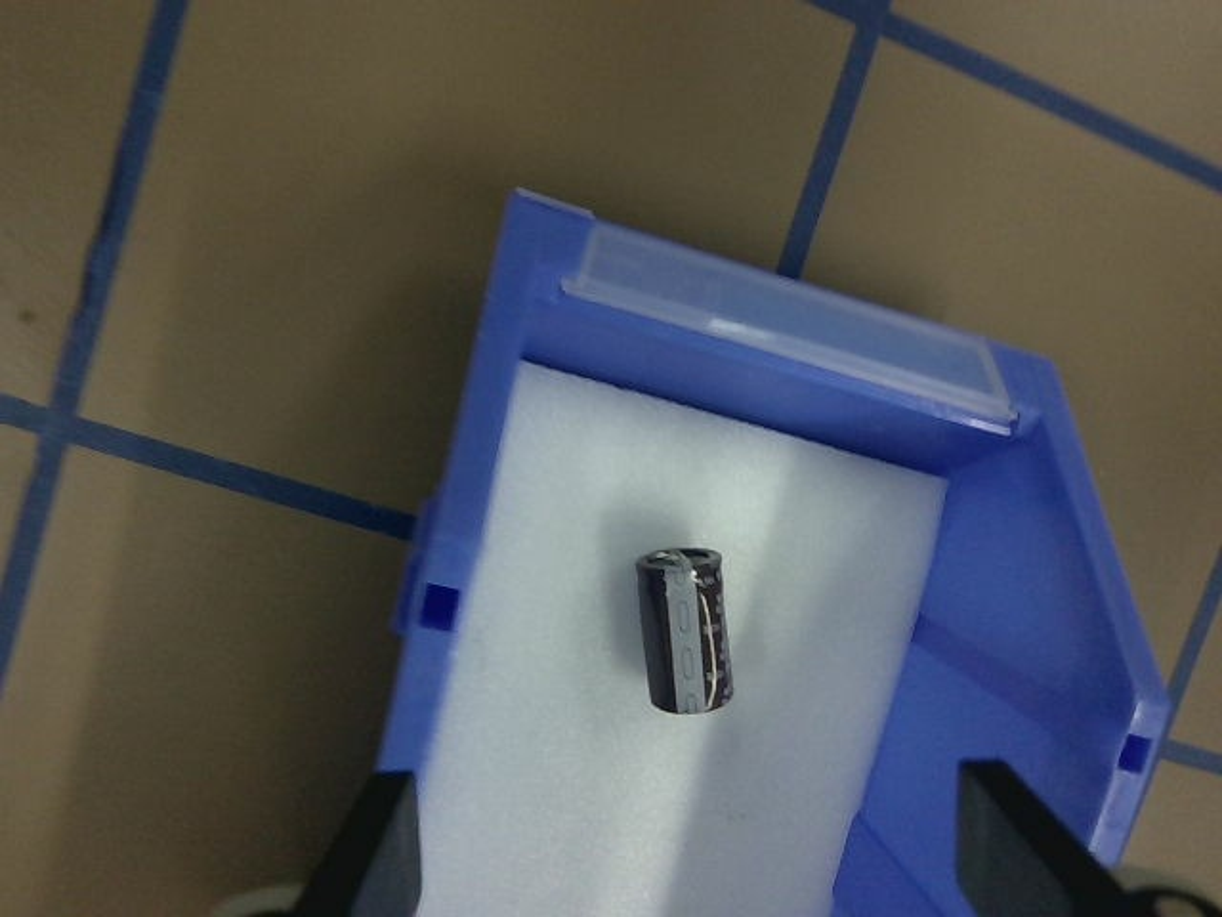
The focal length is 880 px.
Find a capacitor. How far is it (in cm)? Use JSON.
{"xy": [684, 635], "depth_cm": 30.0}
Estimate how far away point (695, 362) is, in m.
0.28
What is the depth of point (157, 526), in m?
0.29
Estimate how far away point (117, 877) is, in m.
0.31
